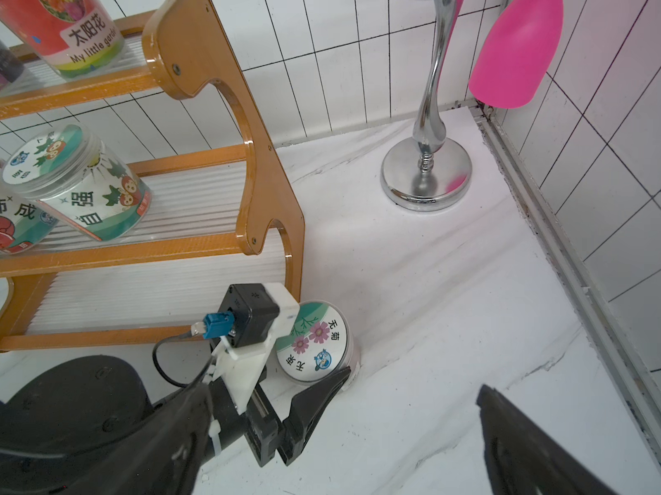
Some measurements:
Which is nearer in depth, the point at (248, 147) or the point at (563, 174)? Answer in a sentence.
It's the point at (248, 147).
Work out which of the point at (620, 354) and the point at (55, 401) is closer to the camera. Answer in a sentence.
The point at (55, 401) is closer.
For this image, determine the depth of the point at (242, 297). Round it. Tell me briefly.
19 cm or so.
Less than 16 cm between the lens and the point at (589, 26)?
no
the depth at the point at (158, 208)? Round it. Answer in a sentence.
Its depth is about 34 cm.
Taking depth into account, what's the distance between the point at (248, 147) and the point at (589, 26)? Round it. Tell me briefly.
Around 42 cm, point to point.
